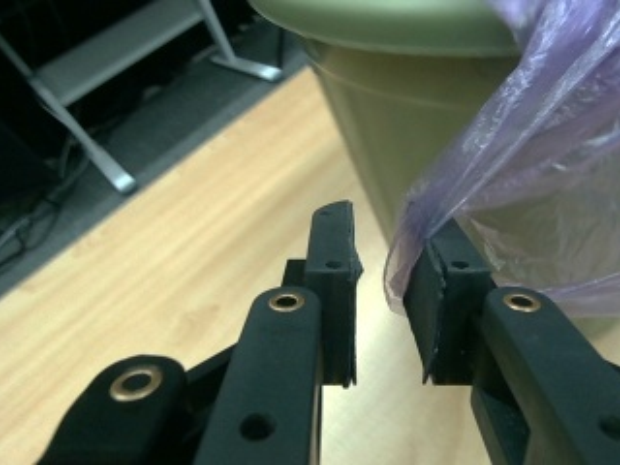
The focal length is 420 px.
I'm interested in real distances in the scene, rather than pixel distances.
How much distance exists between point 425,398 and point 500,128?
184 millimetres

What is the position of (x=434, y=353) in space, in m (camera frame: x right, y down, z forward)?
(0.025, 0.024, 0.082)

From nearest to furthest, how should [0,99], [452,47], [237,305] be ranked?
[452,47] < [237,305] < [0,99]

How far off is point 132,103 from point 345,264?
2.22m

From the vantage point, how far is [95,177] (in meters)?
1.76

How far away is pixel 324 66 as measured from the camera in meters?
0.13

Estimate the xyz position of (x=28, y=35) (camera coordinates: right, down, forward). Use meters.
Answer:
(-1.039, -0.729, 1.642)

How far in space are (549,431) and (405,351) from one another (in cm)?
20.0

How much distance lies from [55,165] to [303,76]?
5.529ft

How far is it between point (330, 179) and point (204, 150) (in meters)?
0.16

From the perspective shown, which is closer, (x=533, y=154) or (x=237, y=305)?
(x=533, y=154)

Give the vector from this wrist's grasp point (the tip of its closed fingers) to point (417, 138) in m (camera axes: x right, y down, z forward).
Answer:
(0.012, -0.035, 0.006)

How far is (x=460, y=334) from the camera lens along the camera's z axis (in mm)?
80

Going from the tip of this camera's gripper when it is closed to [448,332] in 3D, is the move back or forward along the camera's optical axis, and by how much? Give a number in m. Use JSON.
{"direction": "back", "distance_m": 0.032}

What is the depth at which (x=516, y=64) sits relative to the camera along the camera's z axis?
0.08m

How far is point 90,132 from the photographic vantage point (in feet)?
6.35

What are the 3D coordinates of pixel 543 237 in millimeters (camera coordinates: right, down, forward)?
(65, 1, 112)

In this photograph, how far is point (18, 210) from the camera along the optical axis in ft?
5.73

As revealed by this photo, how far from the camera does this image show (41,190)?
67.49 inches

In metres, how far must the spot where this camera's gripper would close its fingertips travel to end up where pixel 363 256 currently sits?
0.18

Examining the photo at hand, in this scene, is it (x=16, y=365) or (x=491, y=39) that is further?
(x=16, y=365)

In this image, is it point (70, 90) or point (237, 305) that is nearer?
point (237, 305)

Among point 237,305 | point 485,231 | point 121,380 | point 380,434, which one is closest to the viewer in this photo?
point 121,380

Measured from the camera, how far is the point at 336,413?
0.23 meters

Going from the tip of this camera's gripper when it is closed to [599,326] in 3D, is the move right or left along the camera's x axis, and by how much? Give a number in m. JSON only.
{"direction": "right", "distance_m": 0.135}

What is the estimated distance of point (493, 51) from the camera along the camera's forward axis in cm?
7.3

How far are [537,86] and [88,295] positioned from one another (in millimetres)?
371
